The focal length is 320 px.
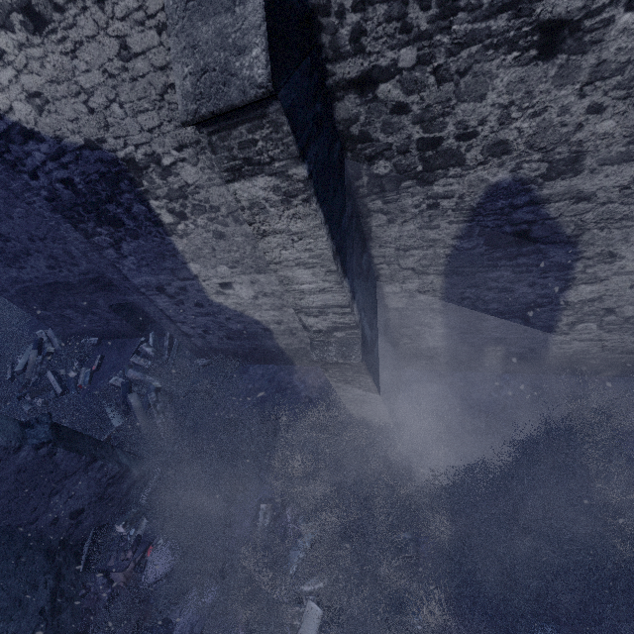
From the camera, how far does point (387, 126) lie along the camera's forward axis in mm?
2689

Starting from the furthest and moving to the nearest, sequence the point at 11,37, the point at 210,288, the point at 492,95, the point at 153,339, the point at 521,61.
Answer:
the point at 153,339 > the point at 210,288 > the point at 11,37 > the point at 492,95 > the point at 521,61

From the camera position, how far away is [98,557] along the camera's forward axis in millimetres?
5027

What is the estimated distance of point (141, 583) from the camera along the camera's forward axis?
182 inches

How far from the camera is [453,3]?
204 centimetres

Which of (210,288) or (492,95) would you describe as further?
(210,288)

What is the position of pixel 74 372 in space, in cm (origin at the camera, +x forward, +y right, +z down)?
(877, -670, 155)

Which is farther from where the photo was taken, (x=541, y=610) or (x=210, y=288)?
(x=210, y=288)

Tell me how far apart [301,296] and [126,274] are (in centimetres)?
391

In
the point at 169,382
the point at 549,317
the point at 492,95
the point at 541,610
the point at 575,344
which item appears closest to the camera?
the point at 492,95

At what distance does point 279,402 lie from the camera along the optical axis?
6.14 m

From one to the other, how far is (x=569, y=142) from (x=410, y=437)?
12.6 feet

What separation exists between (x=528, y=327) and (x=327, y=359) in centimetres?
273

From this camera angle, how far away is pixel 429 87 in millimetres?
2414

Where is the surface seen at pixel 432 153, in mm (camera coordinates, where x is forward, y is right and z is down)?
(2770, 1008, -1432)

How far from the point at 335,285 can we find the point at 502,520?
348 centimetres

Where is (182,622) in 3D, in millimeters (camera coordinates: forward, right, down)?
(4039, -1710, 3894)

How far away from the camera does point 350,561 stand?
157 inches

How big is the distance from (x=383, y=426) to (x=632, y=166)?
13.0 feet

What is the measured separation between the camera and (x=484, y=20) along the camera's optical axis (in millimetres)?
2068

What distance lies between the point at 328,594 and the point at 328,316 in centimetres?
336

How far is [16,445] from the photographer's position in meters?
4.11

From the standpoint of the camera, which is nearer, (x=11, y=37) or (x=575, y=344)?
(x=11, y=37)
